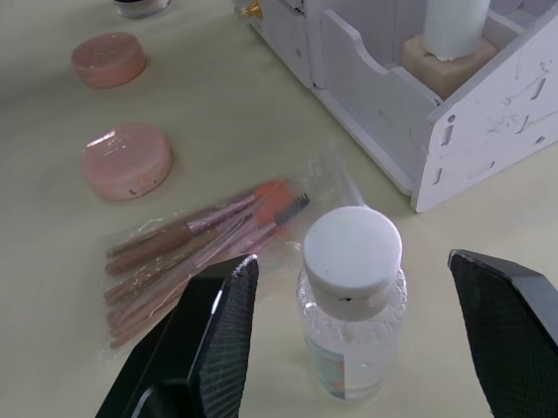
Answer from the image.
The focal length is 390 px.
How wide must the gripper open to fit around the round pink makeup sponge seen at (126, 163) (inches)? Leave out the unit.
2.1
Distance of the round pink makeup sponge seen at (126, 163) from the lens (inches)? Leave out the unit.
9.4
